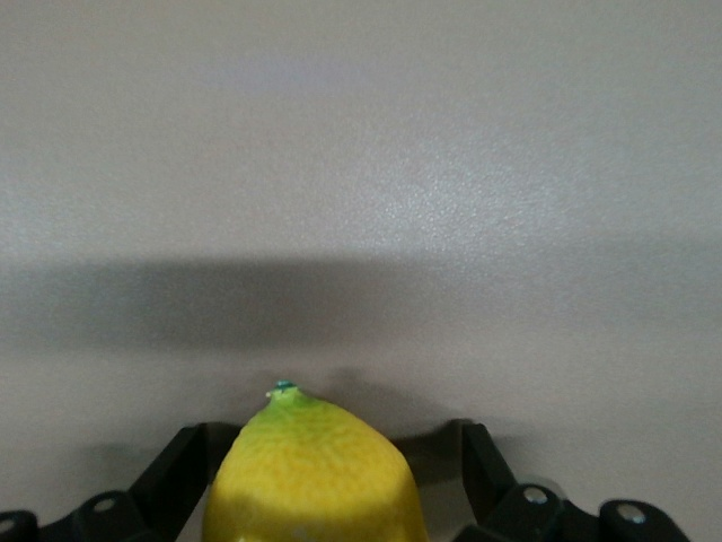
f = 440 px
To be in line with the lemon, the fingertips should slide 0.004 meters to the left.
The distance from the camera to the lemon is 0.111 meters.
